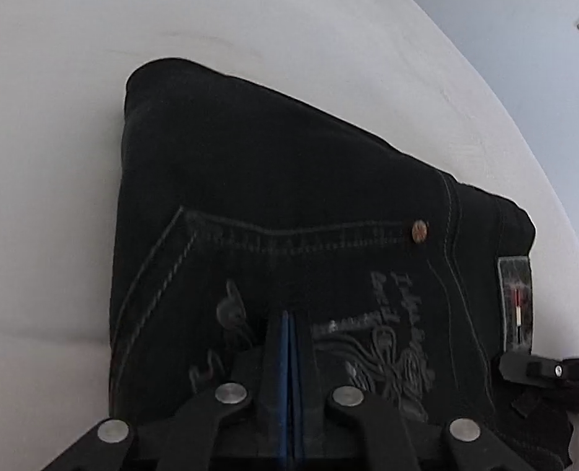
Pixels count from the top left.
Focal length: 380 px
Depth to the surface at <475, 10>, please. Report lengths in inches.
The depth is 62 in.

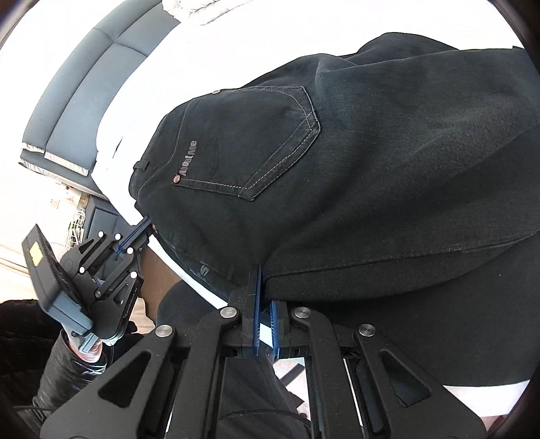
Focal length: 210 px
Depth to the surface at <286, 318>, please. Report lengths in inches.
The depth is 3 in.

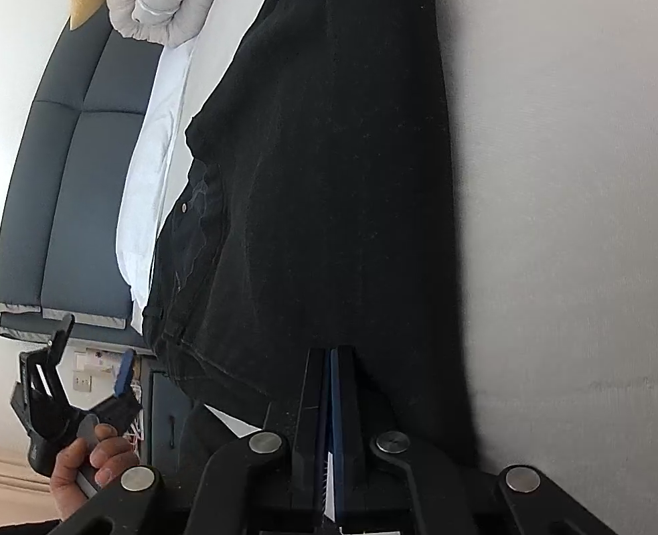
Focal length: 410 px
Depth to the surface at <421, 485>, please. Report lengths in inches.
The depth is 3 in.

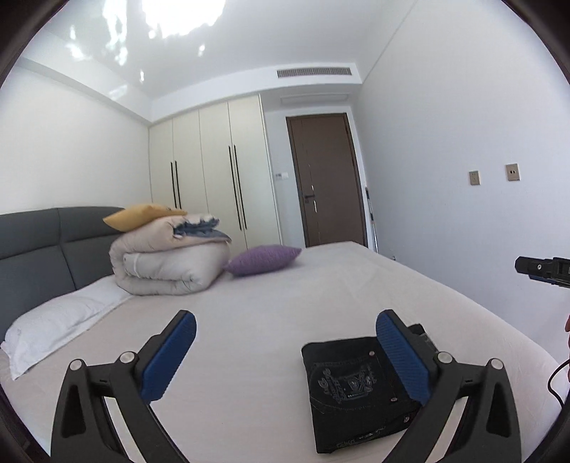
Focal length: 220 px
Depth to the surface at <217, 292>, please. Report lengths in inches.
The depth is 38 in.

